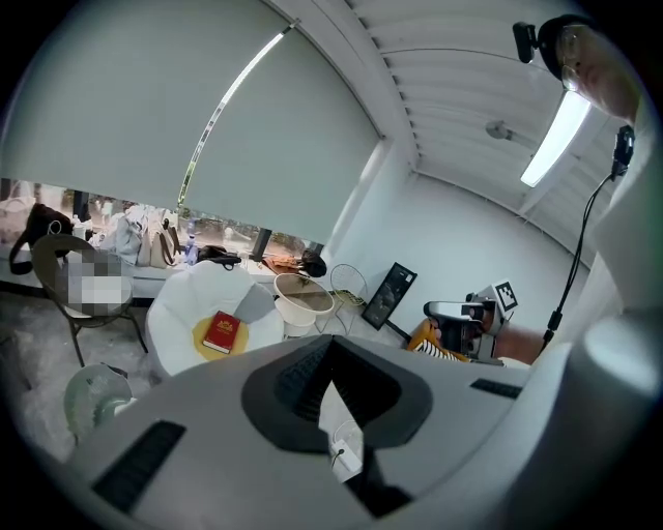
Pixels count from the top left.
Which has the lower depth value, the spot at pixel x=337, y=239 or the spot at pixel x=233, y=154?
the spot at pixel x=233, y=154

camera to the spot at pixel x=415, y=319 distance pls
Give it in cm. No need to be exact.
approx. 237 centimeters

How far does the spot at pixel x=311, y=164 lie from the point of view of this shot, in cm? No need to be exact.
approx. 142 centimeters

Which of the spot at pixel x=415, y=255 or the spot at pixel x=301, y=318 is the shorter distance from the camera?
the spot at pixel x=301, y=318

How far is the spot at pixel x=292, y=184 from me, looking through this camera, in cm? No need to be exact.
approx. 141 centimeters

Length of the straight line joining the spot at pixel x=415, y=319 and the spot at pixel x=301, y=318, in cm? No need to be exact.
approx. 206 centimeters

Tell me how far it is between the spot at pixel x=292, y=184 and the spot at pixel x=233, y=154. Give it in cm. No need to be exact.
approx. 61 centimeters

